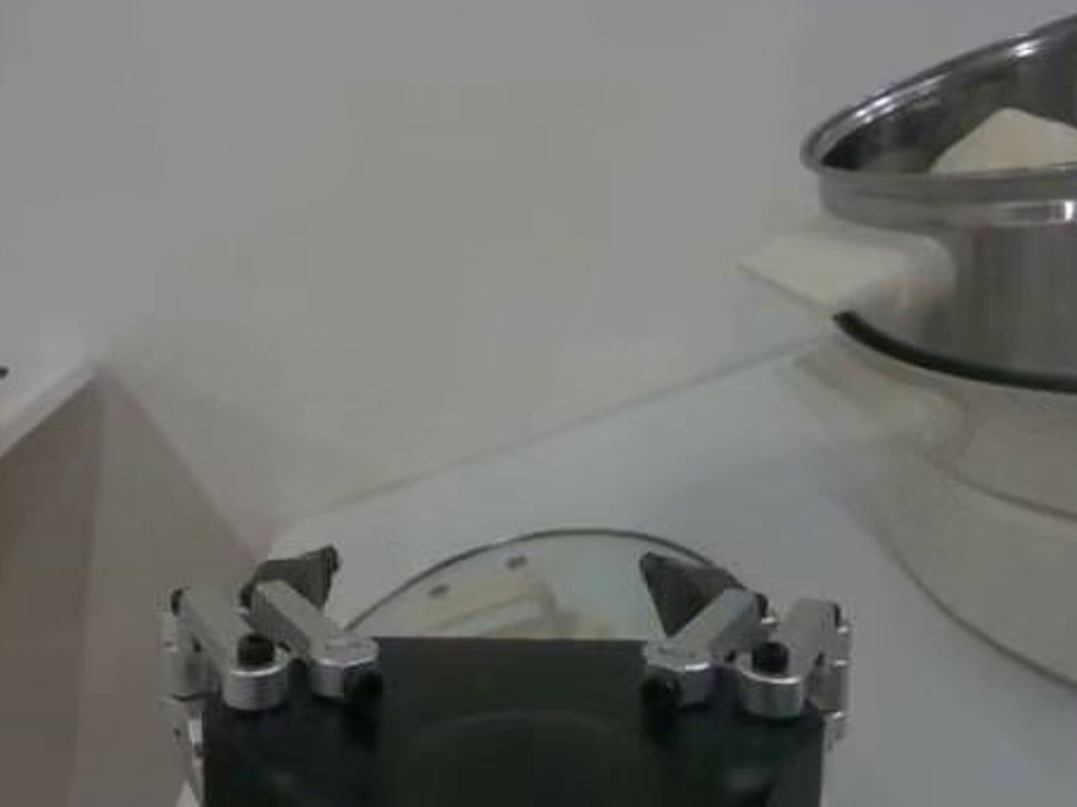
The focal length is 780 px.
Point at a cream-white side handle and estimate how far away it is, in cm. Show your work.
Pixel: (840, 264)
Endpoints: (758, 251), (950, 292)
Size in the image = √((950 - 758)² + (292 - 251)²) = 196 px
Actual size ≈ 7.6 cm
Depth = focal length · actual size / size in the image = 780 · 7.6 / 196 = 30.2 cm
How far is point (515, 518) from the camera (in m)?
0.57
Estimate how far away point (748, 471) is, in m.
0.52
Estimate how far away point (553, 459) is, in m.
0.62
